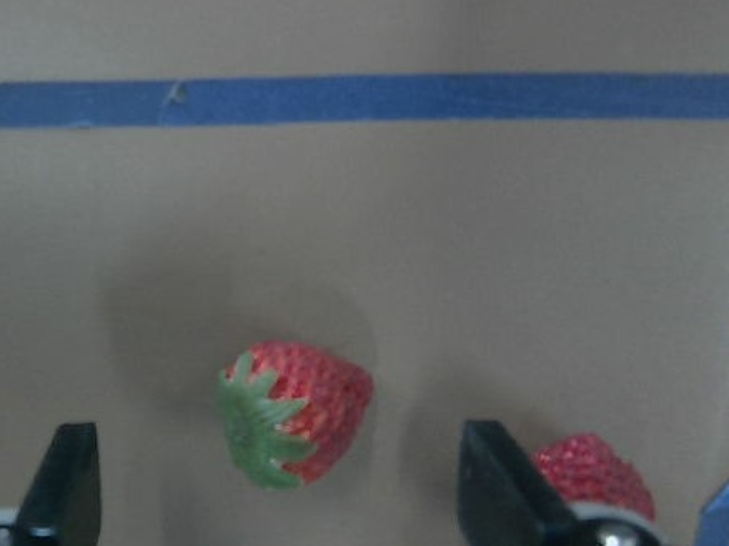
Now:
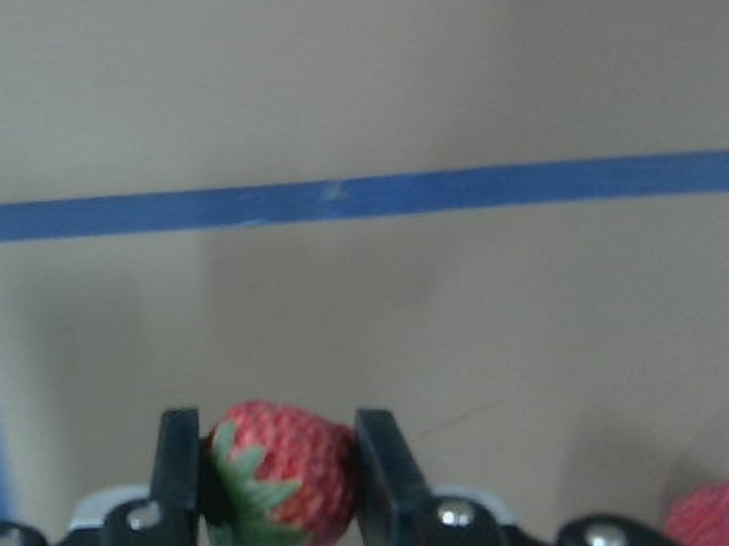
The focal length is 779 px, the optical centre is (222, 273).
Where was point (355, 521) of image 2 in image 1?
on the gripper
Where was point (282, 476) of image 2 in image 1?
moved
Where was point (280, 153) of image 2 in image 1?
[113, 45]
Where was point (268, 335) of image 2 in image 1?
[98, 256]
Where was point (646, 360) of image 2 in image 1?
[503, 301]
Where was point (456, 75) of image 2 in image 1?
out of view
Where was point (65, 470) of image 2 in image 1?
out of view
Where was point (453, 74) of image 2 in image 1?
out of view
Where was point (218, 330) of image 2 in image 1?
[42, 247]
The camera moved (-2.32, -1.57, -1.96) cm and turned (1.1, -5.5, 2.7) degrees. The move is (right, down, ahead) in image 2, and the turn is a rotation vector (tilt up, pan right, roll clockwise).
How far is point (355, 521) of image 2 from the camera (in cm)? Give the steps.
Same point in image 1: it moves with the camera, so can't triangulate
Depth by eye ~ 10.9 cm
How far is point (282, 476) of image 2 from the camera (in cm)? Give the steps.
Same point in image 1: it moved, so can't triangulate
Depth by eye ~ 13.0 cm
